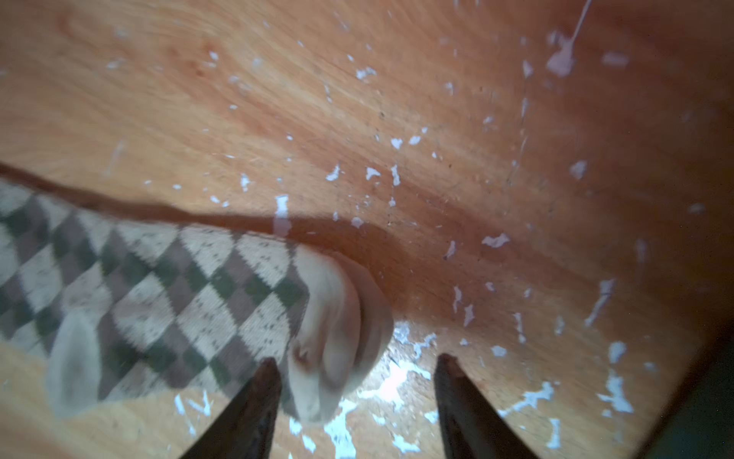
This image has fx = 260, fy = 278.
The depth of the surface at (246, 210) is 129 mm.
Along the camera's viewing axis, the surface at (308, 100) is 121 mm out.
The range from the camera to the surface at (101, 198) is 136 mm.
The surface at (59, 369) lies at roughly 126 mm from the camera.
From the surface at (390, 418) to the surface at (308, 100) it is 153 mm.
